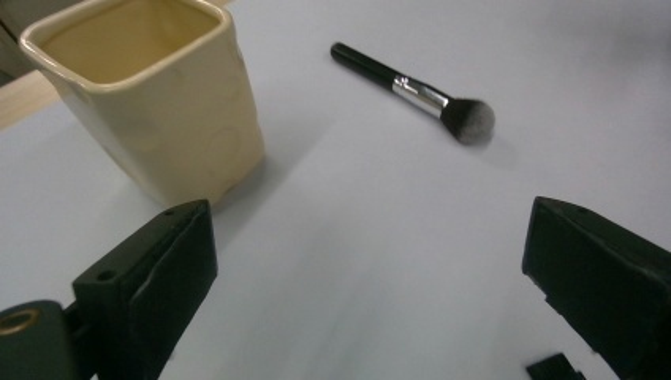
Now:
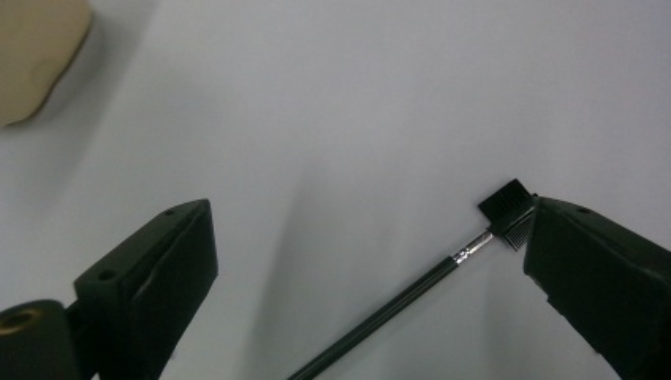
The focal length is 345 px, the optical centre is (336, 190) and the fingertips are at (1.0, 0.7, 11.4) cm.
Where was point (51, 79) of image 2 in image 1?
[225, 191]
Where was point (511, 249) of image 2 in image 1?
out of view
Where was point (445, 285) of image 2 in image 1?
out of view
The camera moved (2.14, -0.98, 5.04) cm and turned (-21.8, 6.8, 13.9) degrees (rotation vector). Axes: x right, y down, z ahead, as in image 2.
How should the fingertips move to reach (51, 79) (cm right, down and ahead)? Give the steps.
Match in image 1: (225, 191)
Lens distortion: small
Without the rotation = (225, 191) rotated by (21.8, -6.8, -13.9) degrees = (156, 87)
Shift in x = 156 - 51 = 105 px
Pixels from centre = 156 - 336 = -180 px
Depth = (focal length * move right - pixels from centre * move ahead) / shift = (345 * 2.14 - (-180) * 5.04) / 105 = (738.3 - (-907.2)) / 105 = 1645.5 / 105 = 15.7 cm
Right of the camera = (x - centre x) * depth / focal length = (51 - 336) * 15.7 / 345 = -13.0 cm
Down from the camera = (y - centre y) * depth / focal length = (79 - 190) * 15.7 / 345 = -5.1 cm
From the fingertips = (right, down, depth) - fingertips = (-13.0, -5.1, 15.7) - (1.0, 0.7, 11.4) = (-14.0, -5.8, 4.3) cm
Between the fingers? no
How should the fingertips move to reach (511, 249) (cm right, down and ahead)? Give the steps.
Match in image 1: out of view, so can't triangulate
Estimated depth ≈ 15.2 cm
Right of the camera = (x - centre x) * depth / focal length = (511 - 336) * 15.2 / 345 = 7.7 cm
Down from the camera = (y - centre y) * depth / focal length = (249 - 190) * 15.2 / 345 = 2.6 cm
From the fingertips = (right, down, depth) - fingertips = (7.7, 2.6, 15.2) - (1.0, 0.7, 11.4) = (6.7, 1.9, 3.8) cm
Between the fingers? no
